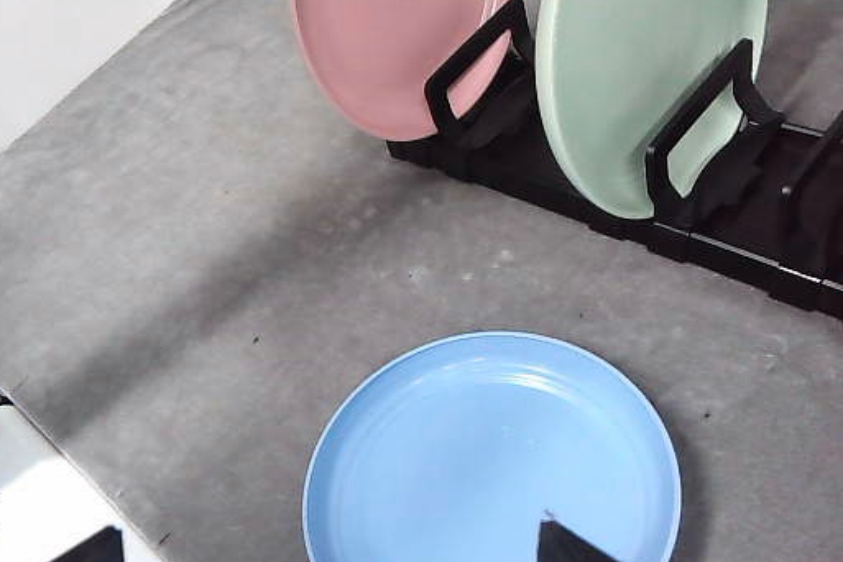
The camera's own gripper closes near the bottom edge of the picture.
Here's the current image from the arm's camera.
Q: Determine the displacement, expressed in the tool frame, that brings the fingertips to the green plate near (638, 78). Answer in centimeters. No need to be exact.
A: 18 centimeters right, 7 centimeters up, 37 centimeters forward
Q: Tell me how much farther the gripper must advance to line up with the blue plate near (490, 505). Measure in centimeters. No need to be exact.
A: 25 centimeters
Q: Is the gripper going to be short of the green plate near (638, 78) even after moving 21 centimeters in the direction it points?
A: yep
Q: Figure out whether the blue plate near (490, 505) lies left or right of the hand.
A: right
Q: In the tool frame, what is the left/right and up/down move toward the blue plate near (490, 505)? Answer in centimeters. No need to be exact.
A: 9 centimeters right, 15 centimeters down
